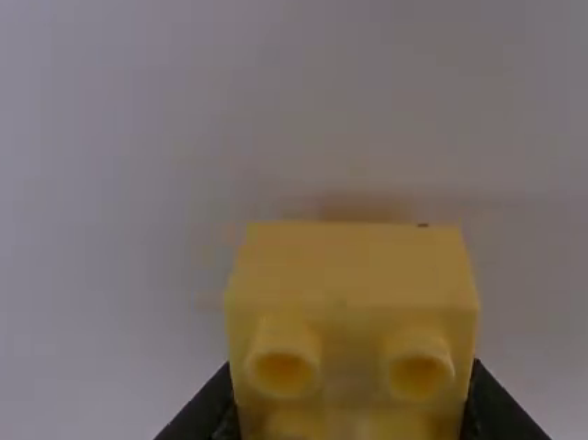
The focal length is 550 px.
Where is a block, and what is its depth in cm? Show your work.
Position in the image: (351, 316)
Endpoints: (229, 350), (472, 356)
Apparent size = sqrt((472 - 229)^2 + (356 - 350)^2) = 243 px
Actual size: about 3.2 cm
Depth = focal length * actual size / apparent size = 550 * 3.2 / 243 = 7.2 cm
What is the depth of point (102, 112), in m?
0.09
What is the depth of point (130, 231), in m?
0.10
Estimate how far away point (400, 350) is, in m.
0.07
